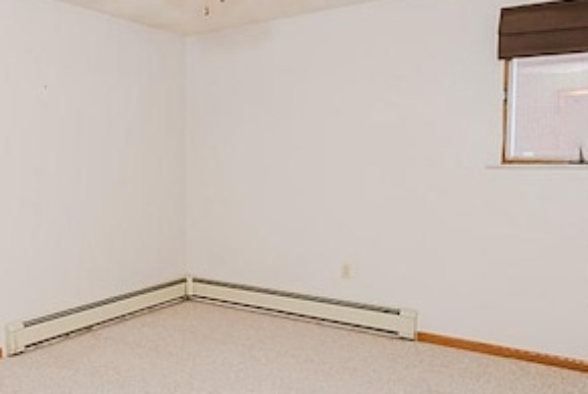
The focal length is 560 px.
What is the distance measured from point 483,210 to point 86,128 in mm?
2770

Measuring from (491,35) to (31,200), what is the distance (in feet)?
10.4

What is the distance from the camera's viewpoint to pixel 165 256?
4.84m

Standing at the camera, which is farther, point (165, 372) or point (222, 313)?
point (222, 313)

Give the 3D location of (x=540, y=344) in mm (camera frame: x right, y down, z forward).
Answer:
(1441, 903, 3911)

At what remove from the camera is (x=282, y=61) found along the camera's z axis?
458cm

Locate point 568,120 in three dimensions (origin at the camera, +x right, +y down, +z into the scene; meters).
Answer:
(1.56, -0.45, 3.82)

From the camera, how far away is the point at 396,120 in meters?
4.24

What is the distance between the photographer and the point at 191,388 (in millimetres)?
3063

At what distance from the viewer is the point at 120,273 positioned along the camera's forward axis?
170 inches

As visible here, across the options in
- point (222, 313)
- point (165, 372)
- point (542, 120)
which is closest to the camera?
point (165, 372)

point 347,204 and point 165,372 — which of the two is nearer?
point 165,372

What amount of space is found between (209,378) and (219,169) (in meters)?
2.13

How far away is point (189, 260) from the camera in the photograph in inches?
201

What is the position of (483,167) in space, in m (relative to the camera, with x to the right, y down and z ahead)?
(1.15, -0.19, 3.99)

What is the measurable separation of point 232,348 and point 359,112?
1936mm

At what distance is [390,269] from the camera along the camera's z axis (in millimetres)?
4312

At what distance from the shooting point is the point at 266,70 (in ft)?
15.2

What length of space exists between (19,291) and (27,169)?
820 mm

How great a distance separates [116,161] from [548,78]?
2.94 metres

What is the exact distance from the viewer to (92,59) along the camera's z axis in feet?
13.0

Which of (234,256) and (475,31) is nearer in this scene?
(475,31)

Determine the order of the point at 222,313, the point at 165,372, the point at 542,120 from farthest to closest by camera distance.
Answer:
1. the point at 222,313
2. the point at 542,120
3. the point at 165,372
